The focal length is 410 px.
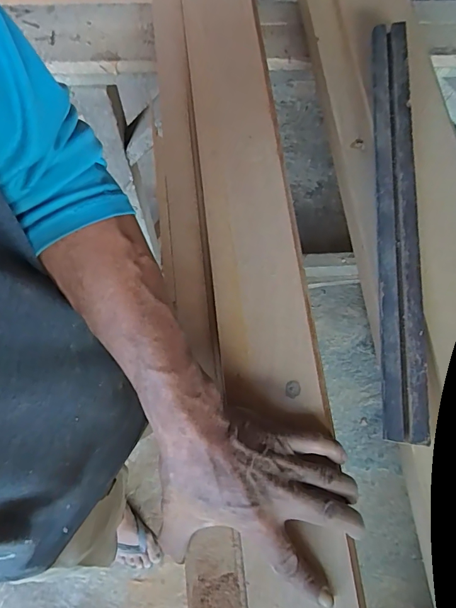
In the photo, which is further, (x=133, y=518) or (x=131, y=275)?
(x=133, y=518)

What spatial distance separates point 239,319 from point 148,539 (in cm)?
96.5

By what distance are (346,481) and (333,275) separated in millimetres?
1006

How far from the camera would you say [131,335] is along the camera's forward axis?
0.291 m

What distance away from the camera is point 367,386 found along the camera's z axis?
4.171ft

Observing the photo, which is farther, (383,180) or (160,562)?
(160,562)

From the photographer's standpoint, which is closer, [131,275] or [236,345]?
[131,275]

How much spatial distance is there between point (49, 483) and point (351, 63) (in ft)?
1.821

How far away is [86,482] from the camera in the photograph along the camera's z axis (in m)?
0.432

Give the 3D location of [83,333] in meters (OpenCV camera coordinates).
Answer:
(-0.122, 0.025, 0.345)

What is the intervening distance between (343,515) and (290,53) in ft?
1.799

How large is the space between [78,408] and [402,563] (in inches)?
46.43

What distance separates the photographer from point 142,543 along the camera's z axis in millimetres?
1084

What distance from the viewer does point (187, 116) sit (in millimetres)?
472

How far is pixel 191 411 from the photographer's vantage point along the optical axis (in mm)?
293

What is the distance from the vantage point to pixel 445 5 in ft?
1.979

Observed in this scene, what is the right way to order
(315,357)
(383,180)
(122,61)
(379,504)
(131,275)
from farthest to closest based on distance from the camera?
(379,504)
(122,61)
(383,180)
(315,357)
(131,275)

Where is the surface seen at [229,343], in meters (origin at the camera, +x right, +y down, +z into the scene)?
(0.001, 0.036, 0.378)

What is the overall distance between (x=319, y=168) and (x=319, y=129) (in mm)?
191

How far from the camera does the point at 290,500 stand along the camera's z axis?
307 millimetres

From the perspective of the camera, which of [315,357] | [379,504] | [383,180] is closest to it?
[315,357]

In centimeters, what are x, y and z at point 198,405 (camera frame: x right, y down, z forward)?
(-2.2, 7.4, 29.9)

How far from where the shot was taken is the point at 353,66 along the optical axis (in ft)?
1.622
